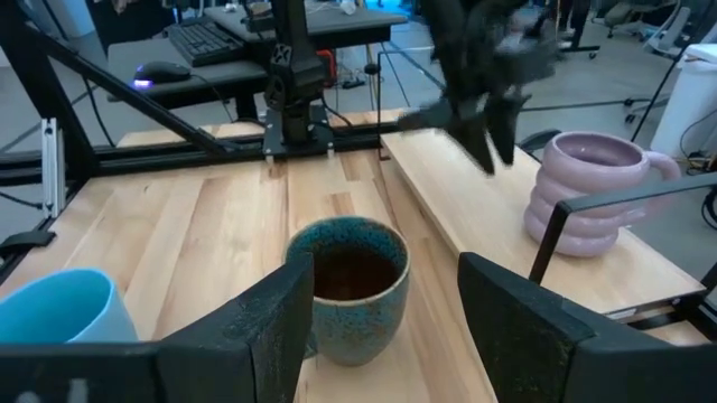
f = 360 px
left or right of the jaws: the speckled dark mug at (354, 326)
left
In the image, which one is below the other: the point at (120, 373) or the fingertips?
the point at (120, 373)
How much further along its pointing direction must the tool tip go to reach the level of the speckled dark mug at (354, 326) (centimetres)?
approximately 11.7 centimetres
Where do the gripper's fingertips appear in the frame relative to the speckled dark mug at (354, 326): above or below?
above
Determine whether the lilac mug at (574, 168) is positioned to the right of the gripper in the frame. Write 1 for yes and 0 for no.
1
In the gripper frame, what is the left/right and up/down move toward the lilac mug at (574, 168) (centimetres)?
right 18.3 centimetres, then down 2.7 centimetres
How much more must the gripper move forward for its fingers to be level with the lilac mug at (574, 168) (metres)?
approximately 0.216 metres
